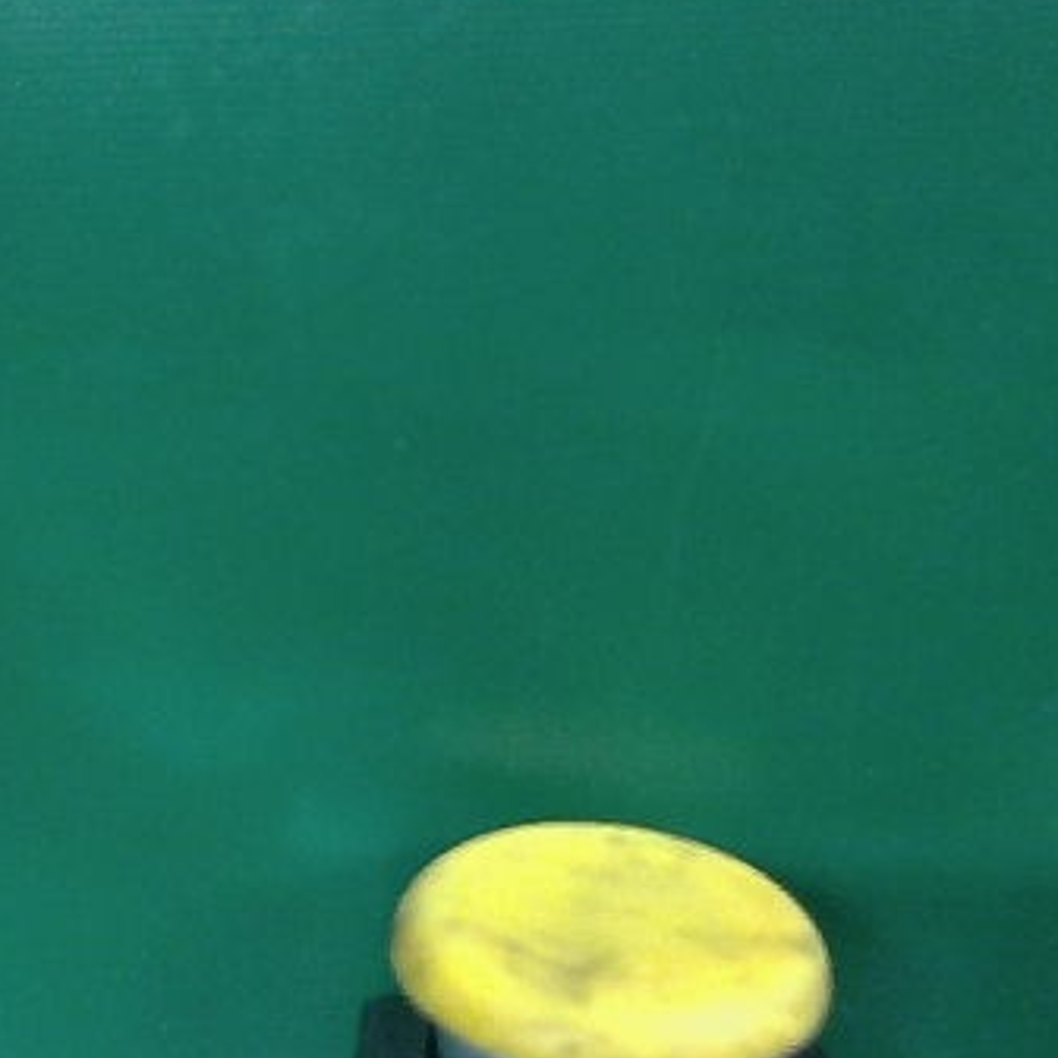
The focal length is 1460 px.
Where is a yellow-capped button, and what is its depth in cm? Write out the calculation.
Position in the image: (618, 955)
Opposite edges: (401, 901), (826, 1007)
Span in the image = √((826 - 401)² + (1007 - 901)²) = 438 px
Physical span ≈ 3.9 cm
Distance = focal length · physical span / span in the image = 1460 · 3.9 / 438 = 13.0 cm
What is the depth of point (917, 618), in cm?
14.5
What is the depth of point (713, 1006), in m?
0.12
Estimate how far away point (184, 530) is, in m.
0.14
